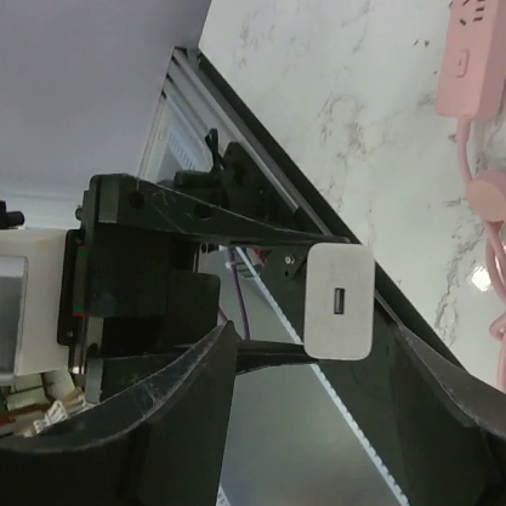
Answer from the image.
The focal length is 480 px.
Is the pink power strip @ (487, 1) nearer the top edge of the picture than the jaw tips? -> yes
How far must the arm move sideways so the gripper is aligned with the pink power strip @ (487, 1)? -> right: 12.3 cm
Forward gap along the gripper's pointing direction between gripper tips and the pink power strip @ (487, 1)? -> about 27.4 cm
